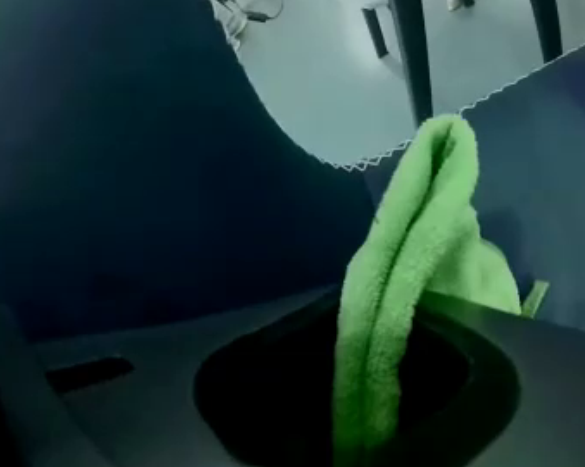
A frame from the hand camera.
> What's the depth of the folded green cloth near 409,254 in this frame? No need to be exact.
About 79 mm.
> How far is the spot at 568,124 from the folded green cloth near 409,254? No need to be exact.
Roughly 137 mm.
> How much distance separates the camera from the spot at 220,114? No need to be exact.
The spot at 220,114 sits about 104 mm away.
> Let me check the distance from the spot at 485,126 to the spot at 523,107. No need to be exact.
roughly 29 mm
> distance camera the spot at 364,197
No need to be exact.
The depth is 164 mm.
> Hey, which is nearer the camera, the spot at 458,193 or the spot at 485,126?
That would be the spot at 458,193.
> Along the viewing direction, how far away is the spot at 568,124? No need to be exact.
Close to 88 mm.
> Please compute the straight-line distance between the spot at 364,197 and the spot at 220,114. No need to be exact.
Estimated: 103 mm.
